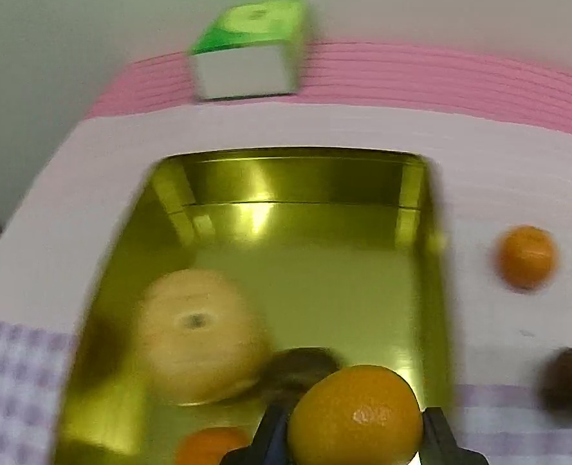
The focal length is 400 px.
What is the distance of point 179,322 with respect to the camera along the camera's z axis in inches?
6.77

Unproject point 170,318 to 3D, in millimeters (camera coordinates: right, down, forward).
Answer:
(-54, 37, 172)

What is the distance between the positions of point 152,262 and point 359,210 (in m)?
0.138

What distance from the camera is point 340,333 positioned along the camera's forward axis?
0.206 m

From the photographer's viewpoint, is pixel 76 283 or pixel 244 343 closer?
pixel 244 343

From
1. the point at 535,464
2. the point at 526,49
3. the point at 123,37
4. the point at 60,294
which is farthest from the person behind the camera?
the point at 123,37

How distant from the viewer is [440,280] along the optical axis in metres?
0.172

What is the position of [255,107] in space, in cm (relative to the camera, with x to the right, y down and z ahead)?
(-3.1, -11.8, 35.9)

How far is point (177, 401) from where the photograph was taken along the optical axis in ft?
0.539

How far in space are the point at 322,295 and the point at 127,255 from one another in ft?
0.381

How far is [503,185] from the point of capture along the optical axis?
0.262 metres

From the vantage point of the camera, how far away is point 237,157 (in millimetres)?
243

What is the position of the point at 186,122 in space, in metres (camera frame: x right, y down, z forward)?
(-0.096, -0.107, 0.361)

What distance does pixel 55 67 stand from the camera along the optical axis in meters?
0.514

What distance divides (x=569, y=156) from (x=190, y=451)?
0.357 metres

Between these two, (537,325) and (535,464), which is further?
(537,325)

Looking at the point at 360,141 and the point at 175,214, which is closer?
the point at 175,214

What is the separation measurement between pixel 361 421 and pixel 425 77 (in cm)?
36.9

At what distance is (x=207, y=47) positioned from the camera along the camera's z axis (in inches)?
13.26

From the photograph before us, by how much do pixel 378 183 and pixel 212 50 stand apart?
21.2 centimetres

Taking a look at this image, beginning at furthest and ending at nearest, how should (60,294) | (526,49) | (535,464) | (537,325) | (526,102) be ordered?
(526,49) → (526,102) → (60,294) → (537,325) → (535,464)

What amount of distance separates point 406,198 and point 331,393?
0.174 metres

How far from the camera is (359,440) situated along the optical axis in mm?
87
